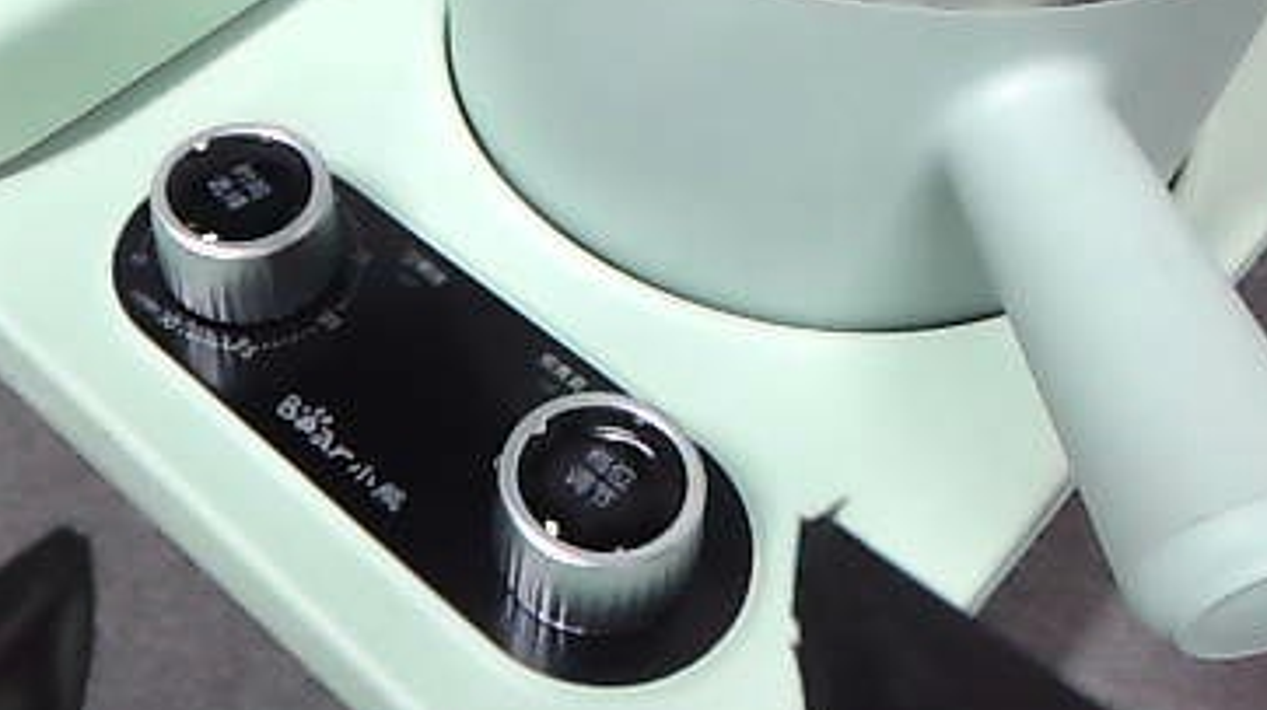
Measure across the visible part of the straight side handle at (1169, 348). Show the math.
Real size ≈ 3.0 cm
Edge pixels: (1055, 423), (1242, 301)
Apparent size = √((1242 − 1055)² + (423 − 301)²) = 223 px
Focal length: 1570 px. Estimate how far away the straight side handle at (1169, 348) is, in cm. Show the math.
Distance = focal length × real size / apparent size = 1570 × 3.0 / 223 = 21.1 cm
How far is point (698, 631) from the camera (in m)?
0.251
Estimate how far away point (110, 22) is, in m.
0.311
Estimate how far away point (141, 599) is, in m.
0.315
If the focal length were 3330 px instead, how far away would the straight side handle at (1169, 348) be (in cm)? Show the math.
Distance = focal length × real size / apparent size = 3330 × 3.0 / 223 = 44.8 cm
